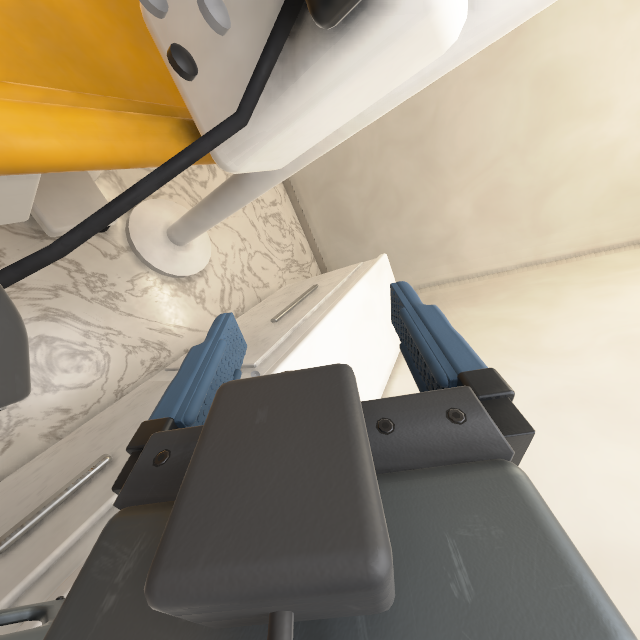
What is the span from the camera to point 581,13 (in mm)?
1215

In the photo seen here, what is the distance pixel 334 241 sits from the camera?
2413 millimetres

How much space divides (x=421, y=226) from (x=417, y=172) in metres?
0.38

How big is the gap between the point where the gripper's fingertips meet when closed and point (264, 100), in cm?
49.2

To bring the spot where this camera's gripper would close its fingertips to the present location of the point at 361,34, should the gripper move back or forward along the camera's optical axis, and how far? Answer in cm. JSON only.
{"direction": "forward", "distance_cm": 19.3}

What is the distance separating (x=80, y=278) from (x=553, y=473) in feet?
6.15

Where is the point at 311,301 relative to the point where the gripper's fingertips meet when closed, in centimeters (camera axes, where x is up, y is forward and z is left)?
(8.8, 107.3, 3.8)

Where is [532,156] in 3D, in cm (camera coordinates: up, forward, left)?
(98.5, 152.6, -128.0)

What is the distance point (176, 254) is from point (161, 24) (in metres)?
1.07

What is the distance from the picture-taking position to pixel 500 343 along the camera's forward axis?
1.23 metres

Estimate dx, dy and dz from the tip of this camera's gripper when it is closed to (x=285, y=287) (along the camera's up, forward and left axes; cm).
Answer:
(24.2, 174.3, 25.5)

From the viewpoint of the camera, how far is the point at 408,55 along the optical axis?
40.9cm

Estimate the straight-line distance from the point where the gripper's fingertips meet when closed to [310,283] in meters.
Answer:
1.50

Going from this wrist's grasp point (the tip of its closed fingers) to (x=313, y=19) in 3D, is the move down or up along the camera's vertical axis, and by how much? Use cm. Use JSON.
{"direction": "up", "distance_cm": 38.7}

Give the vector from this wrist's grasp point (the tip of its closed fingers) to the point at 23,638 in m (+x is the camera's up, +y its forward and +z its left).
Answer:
(-0.201, 0.000, 0.182)

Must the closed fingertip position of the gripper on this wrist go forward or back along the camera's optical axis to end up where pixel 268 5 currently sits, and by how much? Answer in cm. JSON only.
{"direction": "forward", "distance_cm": 22.1}

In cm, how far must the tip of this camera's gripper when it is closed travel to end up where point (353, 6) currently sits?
42.6

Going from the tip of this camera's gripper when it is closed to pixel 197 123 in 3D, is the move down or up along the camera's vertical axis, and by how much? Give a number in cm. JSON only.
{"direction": "up", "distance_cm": 41.5}

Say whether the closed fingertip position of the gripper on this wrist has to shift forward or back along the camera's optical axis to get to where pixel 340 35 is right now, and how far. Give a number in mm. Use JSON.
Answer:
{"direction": "forward", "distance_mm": 201}

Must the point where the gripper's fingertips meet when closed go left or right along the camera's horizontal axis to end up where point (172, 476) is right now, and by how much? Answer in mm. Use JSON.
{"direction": "left", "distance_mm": 34}
